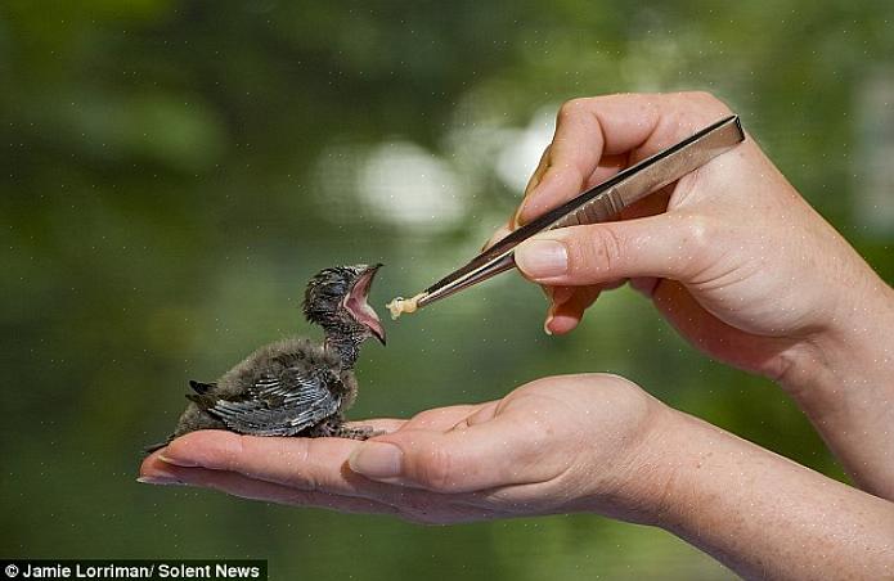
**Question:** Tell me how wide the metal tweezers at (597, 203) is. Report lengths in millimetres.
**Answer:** Somewhere near 12 mm.

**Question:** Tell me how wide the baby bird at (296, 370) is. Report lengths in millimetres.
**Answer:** Somewhere near 42 mm.

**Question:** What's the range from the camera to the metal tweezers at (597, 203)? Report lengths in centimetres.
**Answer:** About 52.8 cm from the camera.

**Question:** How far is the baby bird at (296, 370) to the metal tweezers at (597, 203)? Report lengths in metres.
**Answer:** Close to 0.116 m.

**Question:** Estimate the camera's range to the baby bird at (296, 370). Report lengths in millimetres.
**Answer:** The baby bird at (296, 370) sits about 537 mm away.

